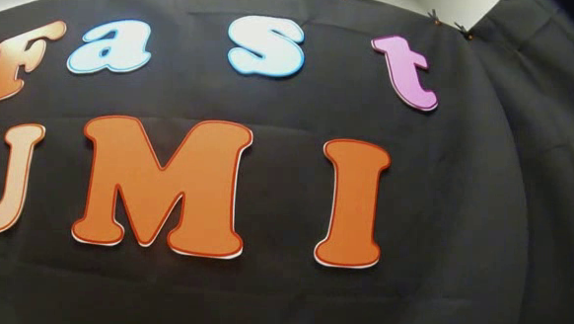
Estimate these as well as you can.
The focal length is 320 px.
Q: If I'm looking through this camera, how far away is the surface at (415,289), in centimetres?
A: The depth is 62 centimetres.
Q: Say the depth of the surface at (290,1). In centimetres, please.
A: Around 83 centimetres.
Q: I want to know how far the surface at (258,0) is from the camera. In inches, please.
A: Roughly 32 inches from the viewpoint.
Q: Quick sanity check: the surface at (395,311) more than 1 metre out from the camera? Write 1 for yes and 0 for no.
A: 0
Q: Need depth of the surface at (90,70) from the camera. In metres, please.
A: Depth: 0.64 metres.
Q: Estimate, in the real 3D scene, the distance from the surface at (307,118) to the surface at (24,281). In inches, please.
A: Looks like 29 inches.
